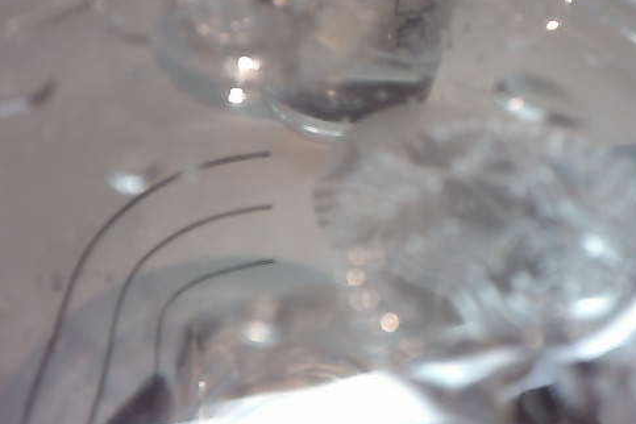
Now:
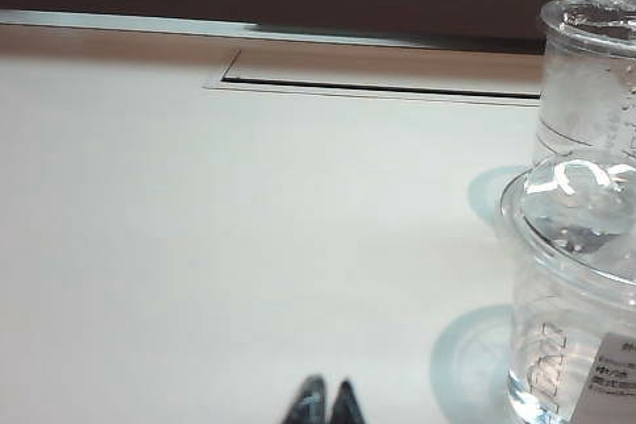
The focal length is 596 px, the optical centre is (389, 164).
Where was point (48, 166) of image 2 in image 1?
out of view
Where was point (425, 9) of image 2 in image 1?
out of view
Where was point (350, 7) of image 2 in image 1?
out of view
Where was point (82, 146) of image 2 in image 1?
out of view
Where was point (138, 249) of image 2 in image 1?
out of view
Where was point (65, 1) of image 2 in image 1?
out of view
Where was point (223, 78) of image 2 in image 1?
out of view
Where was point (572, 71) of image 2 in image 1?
out of view
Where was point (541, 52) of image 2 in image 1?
out of view
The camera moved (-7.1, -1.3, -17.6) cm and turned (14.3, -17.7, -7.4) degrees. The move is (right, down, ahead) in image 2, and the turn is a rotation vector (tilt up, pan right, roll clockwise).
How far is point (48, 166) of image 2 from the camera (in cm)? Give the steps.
Same point in image 1: out of view, so can't triangulate
Depth ≈ 44.8 cm
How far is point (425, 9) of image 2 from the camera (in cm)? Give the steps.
Same point in image 1: out of view, so can't triangulate
Depth ≈ 69.5 cm
